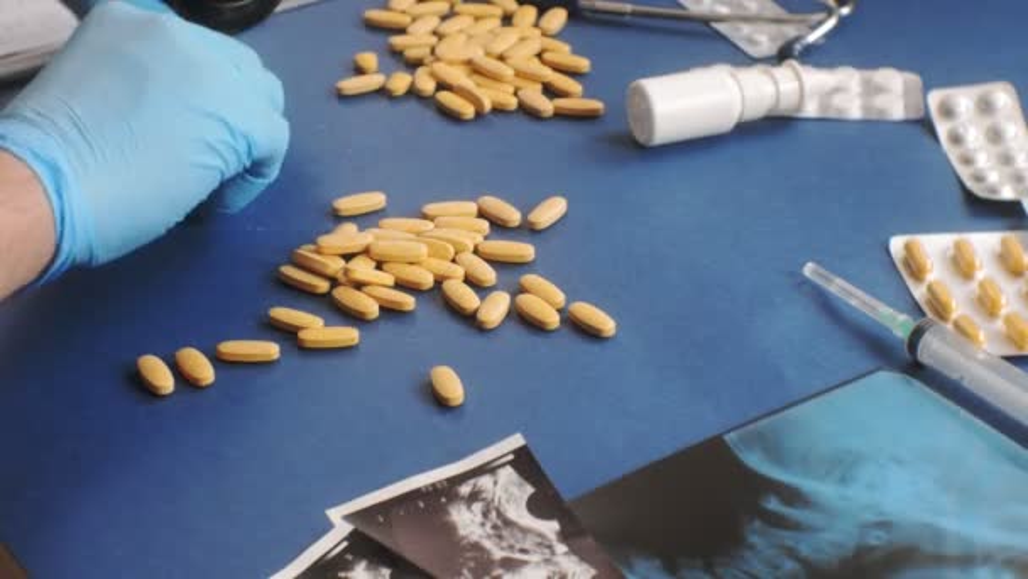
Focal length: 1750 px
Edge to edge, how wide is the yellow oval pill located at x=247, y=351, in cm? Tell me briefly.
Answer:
0.7 centimeters
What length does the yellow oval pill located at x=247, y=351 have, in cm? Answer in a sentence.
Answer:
I'd put the yellow oval pill located at x=247, y=351 at 1.9 centimeters.
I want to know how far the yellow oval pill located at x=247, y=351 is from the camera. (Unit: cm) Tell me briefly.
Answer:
Depth: 52.1 centimeters.
